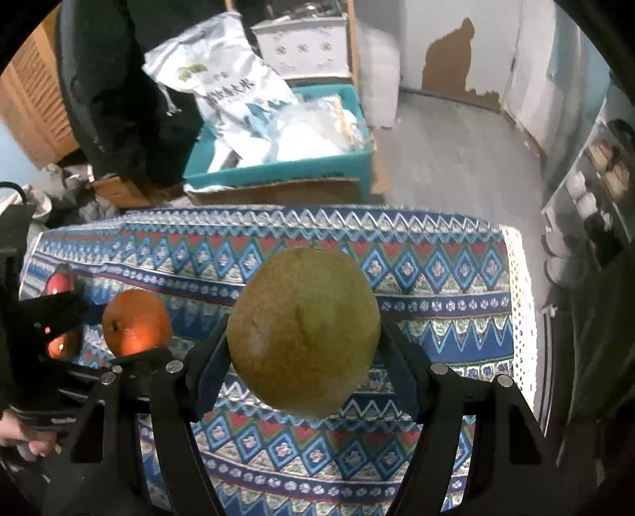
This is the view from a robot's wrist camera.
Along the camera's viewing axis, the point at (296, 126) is 39.6 cm out.
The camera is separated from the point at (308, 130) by 39.8 cm.
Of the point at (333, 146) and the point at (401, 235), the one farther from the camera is the point at (333, 146).
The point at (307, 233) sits 28.0 cm from the camera.
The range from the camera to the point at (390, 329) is 9.5 cm.
